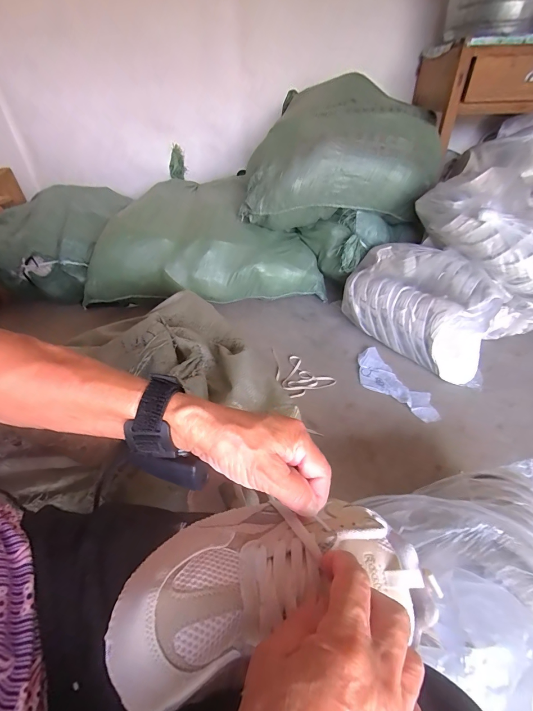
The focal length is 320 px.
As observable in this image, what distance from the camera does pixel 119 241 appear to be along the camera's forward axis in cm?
121.7

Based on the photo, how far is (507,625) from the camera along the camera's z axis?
29.3cm

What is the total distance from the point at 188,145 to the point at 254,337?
1399 mm

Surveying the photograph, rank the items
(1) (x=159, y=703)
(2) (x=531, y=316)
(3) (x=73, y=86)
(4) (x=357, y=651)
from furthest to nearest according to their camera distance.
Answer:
(3) (x=73, y=86)
(2) (x=531, y=316)
(1) (x=159, y=703)
(4) (x=357, y=651)

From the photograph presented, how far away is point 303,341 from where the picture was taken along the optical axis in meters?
1.13

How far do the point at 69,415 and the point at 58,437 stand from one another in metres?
0.43

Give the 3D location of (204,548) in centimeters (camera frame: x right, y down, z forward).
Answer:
(-4.4, 13.9, 23.1)

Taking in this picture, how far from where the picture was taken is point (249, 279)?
1183 millimetres

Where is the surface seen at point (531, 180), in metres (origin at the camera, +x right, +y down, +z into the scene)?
(0.833, -0.551, 1.010)

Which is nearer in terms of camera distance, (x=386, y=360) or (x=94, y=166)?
(x=386, y=360)

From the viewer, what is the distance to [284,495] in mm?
228

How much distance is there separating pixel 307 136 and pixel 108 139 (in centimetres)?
134.9

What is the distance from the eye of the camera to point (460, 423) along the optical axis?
2.654 ft

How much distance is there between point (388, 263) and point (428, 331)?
0.27 meters

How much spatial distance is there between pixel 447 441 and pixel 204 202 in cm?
139.7

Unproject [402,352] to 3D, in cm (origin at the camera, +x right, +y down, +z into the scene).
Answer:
(42.5, -1.0, 100.5)

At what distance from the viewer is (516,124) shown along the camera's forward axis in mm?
1209

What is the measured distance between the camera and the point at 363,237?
1155 millimetres

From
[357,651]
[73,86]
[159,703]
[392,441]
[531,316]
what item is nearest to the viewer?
[357,651]

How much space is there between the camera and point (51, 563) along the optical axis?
0.740 ft

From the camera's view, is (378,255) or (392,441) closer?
(392,441)

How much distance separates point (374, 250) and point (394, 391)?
48.7cm

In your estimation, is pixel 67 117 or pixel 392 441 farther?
pixel 67 117
